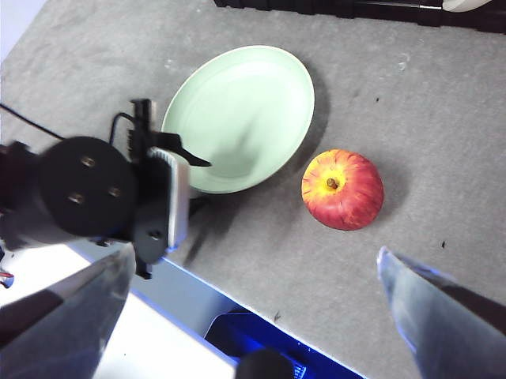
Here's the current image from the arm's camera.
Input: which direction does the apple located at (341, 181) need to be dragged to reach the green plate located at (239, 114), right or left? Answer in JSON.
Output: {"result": "left"}
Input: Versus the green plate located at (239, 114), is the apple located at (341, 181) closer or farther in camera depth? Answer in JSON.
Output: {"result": "closer"}
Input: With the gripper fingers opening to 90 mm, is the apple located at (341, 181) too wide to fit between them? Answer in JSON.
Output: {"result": false}
